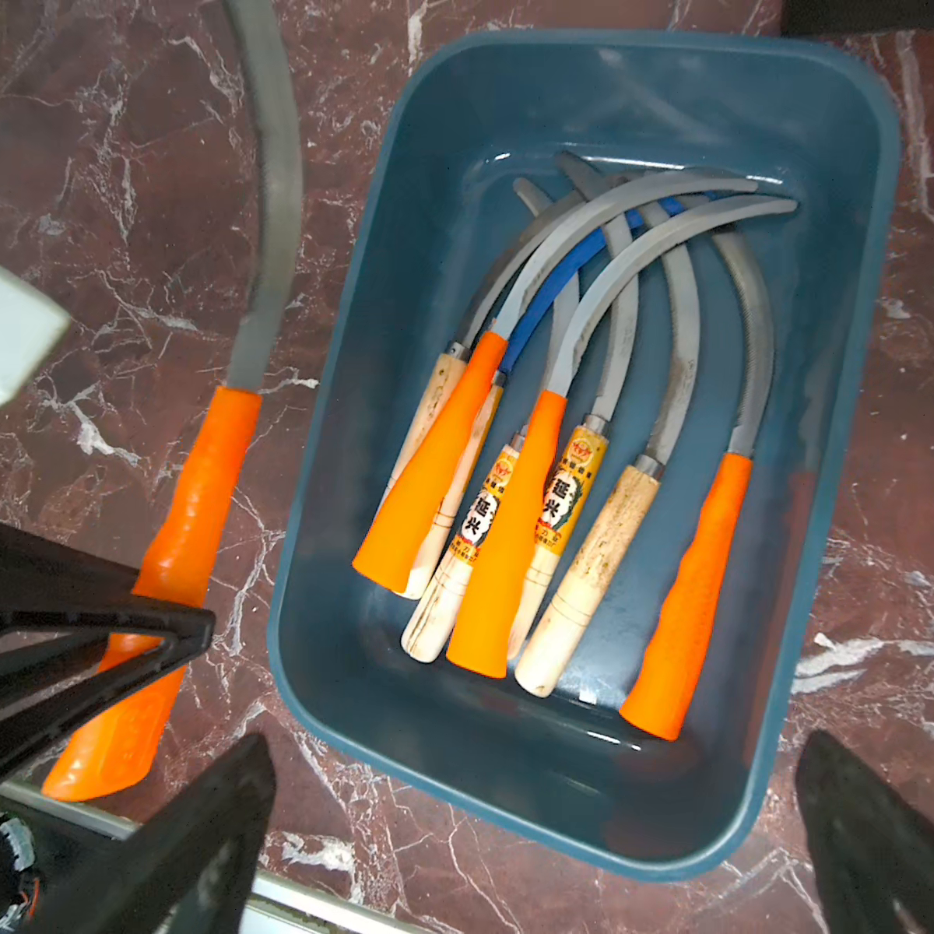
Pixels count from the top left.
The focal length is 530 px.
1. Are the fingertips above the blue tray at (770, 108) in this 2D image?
no
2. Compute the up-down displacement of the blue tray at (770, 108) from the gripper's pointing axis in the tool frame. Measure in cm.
up: 11.8
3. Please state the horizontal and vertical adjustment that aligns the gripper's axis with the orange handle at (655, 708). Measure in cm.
right: 6.4 and down: 14.4
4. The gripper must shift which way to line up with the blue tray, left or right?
right
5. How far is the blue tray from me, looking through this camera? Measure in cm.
26.7
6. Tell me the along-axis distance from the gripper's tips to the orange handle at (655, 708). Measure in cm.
13.0
